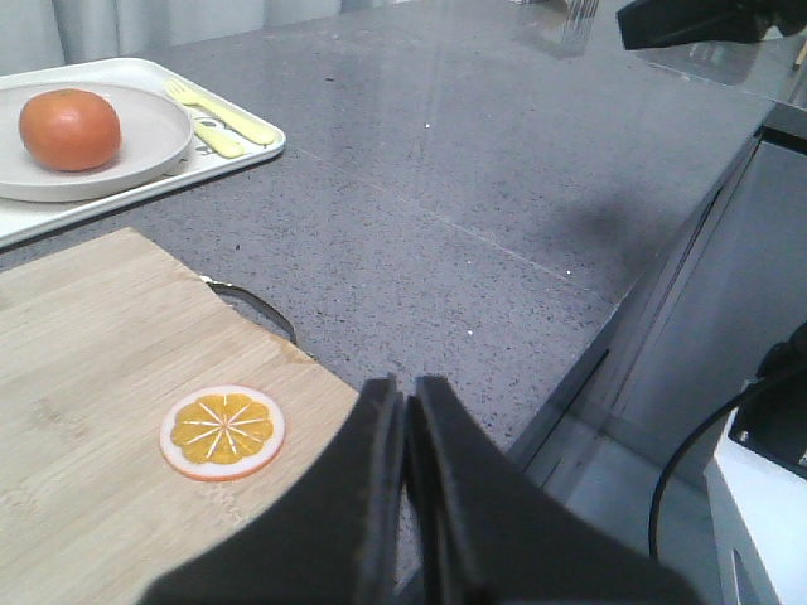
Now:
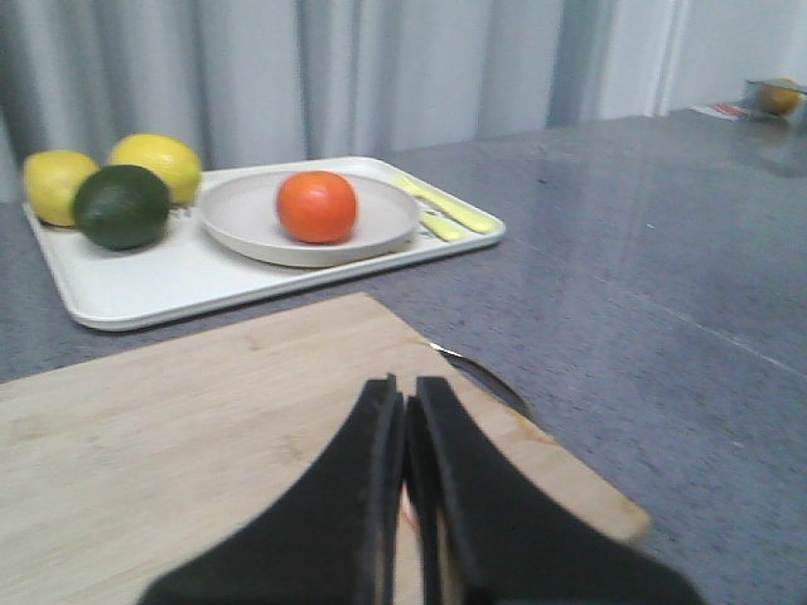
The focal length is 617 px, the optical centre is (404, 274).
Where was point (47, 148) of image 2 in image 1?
out of view
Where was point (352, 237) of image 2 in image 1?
[119, 161]
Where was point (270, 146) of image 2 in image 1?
[16, 50]
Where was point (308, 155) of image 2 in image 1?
[66, 58]
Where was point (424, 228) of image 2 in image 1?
[201, 143]
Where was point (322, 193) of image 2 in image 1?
[73, 117]
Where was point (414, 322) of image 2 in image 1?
[188, 252]
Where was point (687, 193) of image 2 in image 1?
[465, 86]
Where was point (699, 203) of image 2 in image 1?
[474, 97]
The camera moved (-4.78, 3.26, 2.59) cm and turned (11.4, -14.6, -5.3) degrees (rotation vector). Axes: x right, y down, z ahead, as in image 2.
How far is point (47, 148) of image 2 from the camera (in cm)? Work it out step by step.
Match in image 1: out of view, so can't triangulate
Estimated depth ≈ 62.0 cm
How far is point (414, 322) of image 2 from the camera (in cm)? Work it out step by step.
Match in image 1: (188, 252)
Lens distortion: small
Without the rotation = (188, 252) rotated by (-11.4, 14.6, 5.3) degrees = (350, 362)
Shift in x = 350 − 414 = -64 px
Pixels from centre = 350 − 404 = -54 px
Depth = (focal length × move right − pixels from centre × move ahead) / shift = (617 × (-4.78) − (-54) × 2.59) / (-64) = (-2949.26 − (-139.86)) / (-64) = -2809.4 / (-64) = 43.9 cm
